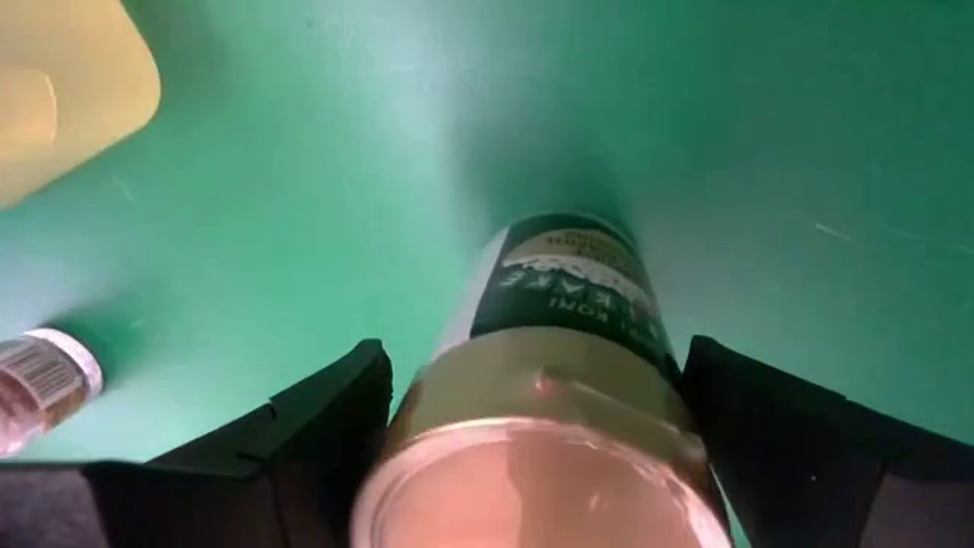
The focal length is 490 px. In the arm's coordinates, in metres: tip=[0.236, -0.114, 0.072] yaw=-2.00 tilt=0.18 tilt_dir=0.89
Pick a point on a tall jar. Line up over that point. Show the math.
Tall jar: at (550, 398)
Spot straight below the gripper: (537, 365)
Error right in the picture: about 0.005 m
Error up in the picture: about 0.014 m (measured parallel to the ground, though from here the point appears below the landing spot)
Picture right, in the arm's axes = (cos(yaw), sin(yaw)) = (cos(-2.00), sin(-2.00)) = (-0.416, -0.909)
Picture up, in the arm's axes = (-sin(yaw), cos(yaw)) = (0.909, -0.416)
Move = error right * picture right + error up * picture up = 0.005 * (-0.416, -0.909) + 0.014 * (0.909, -0.416) = (0.011, -0.010) m
New position = tip + move = (0.236, -0.114) + (0.011, -0.010) = (0.247, -0.124) m
Length of the move = sqrt(0.011^2 + (-0.010)^2) = 0.015 m
Lined up before the move (within 0.02 m)? 0.015 < 0.02, so yes
